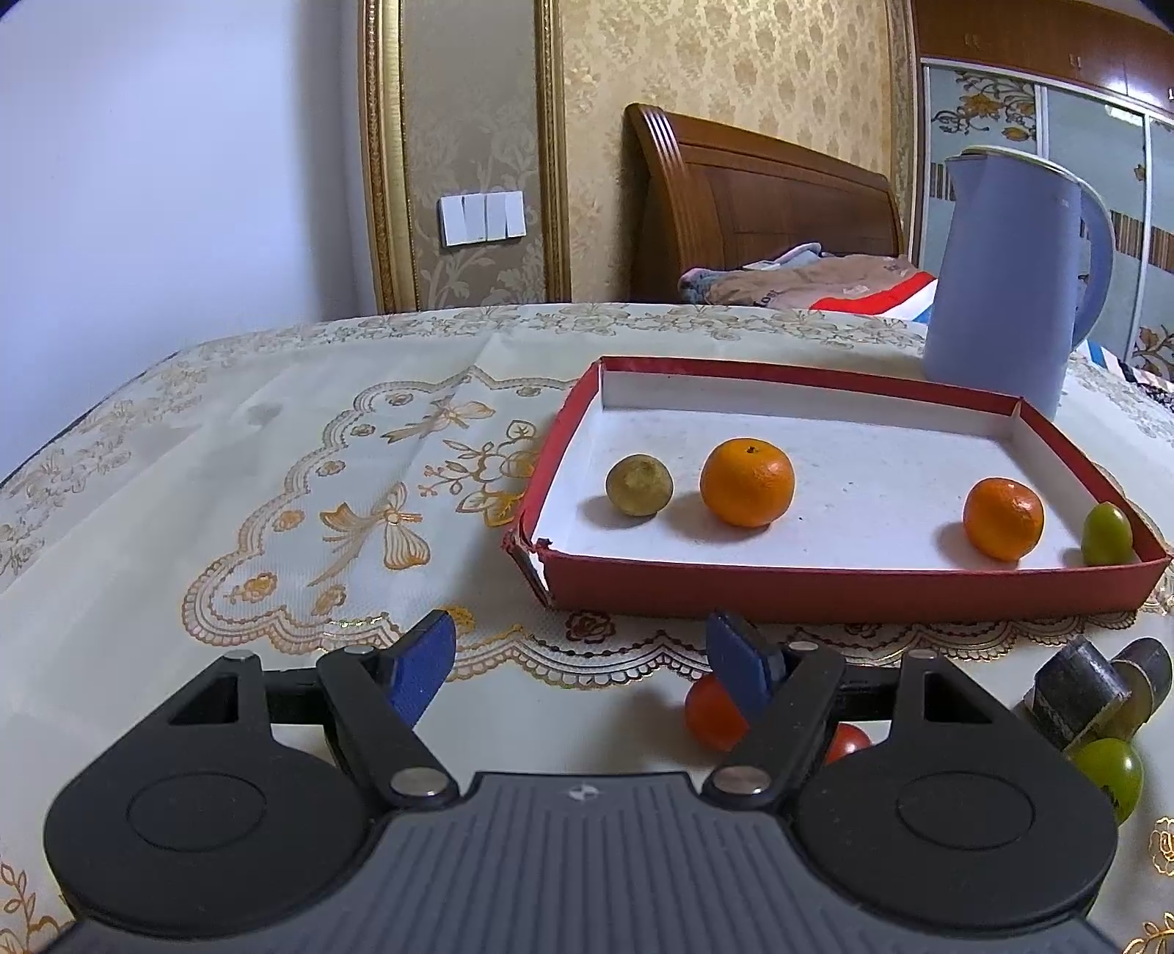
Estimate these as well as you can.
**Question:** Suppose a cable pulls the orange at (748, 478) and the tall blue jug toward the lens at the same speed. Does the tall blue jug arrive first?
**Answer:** no

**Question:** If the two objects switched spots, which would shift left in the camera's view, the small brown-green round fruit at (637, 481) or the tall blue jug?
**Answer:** the tall blue jug

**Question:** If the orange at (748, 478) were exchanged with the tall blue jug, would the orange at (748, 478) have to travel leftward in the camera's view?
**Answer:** no

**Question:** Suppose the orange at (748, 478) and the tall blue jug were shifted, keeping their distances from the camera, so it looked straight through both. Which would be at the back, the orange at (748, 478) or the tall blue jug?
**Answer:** the tall blue jug

